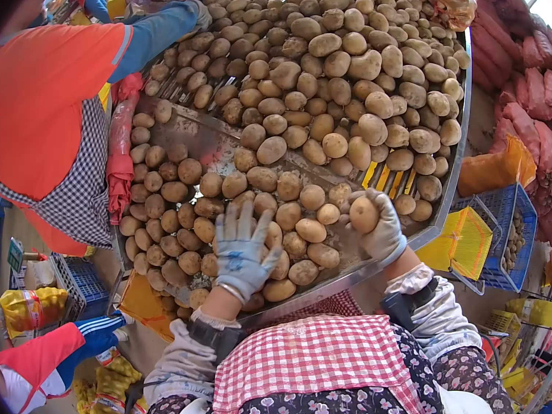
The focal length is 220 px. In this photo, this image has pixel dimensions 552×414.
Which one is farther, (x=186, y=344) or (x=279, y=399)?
(x=186, y=344)

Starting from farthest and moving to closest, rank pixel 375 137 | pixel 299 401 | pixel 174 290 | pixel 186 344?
pixel 174 290, pixel 375 137, pixel 186 344, pixel 299 401

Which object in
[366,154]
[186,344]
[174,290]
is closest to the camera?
[186,344]

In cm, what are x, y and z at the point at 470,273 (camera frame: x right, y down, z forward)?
(61.8, 20.6, 48.3)

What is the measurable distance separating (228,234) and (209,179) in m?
0.124

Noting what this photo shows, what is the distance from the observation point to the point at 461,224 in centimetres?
51.3

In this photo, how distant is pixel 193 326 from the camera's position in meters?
0.302

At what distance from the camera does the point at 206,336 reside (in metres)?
0.292

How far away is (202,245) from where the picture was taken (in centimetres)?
47.3

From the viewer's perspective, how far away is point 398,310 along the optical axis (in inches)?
10.77

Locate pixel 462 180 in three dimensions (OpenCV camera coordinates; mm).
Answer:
(1198, -184, 1065)

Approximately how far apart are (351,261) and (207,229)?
31.2 cm

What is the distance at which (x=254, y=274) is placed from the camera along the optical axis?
0.363 m

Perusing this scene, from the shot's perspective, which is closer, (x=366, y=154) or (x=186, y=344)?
(x=186, y=344)

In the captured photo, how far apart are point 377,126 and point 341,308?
19.12 inches

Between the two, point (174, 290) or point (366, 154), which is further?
point (174, 290)

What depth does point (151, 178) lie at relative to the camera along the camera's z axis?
43.8 cm

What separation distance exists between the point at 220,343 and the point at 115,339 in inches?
60.30

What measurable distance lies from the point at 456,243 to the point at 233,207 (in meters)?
0.631

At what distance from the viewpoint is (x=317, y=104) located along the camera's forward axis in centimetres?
44.6

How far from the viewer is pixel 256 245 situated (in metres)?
0.374

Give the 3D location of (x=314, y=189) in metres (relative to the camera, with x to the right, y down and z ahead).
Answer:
(0.075, -0.033, 0.425)

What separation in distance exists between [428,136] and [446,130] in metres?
0.095
